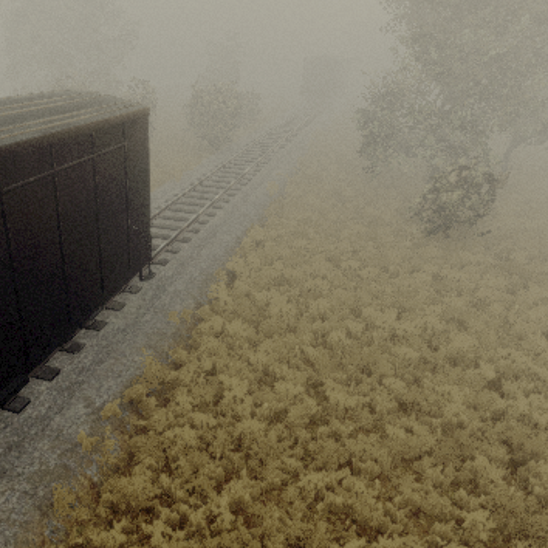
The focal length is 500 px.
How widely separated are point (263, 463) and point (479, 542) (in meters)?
3.38

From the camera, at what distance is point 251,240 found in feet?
59.9

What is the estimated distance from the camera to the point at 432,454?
965 centimetres

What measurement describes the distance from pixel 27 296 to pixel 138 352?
12.6ft

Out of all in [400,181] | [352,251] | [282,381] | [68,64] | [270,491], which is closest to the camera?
[270,491]

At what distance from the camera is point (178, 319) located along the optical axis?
1209 centimetres

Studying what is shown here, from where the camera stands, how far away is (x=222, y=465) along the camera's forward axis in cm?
849

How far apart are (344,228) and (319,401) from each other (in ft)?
35.5

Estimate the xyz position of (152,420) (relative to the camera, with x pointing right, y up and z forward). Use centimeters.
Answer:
(-236, -282, 911)

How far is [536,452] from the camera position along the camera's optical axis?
973 centimetres

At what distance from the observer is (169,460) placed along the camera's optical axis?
27.8ft

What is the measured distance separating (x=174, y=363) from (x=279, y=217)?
479 inches

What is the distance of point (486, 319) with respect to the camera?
1452 centimetres

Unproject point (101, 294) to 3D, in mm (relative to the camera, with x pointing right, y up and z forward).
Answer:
(-3648, -442, 9919)

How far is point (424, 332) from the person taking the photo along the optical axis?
46.5ft

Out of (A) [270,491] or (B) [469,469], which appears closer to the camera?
(A) [270,491]

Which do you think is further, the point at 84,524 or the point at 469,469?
the point at 469,469

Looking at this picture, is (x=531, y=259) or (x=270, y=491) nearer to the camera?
(x=270, y=491)

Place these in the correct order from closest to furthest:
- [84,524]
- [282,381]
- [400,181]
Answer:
1. [84,524]
2. [282,381]
3. [400,181]

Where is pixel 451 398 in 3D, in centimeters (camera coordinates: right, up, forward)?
(357, -263, 1090)

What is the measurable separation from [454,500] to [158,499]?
503 cm
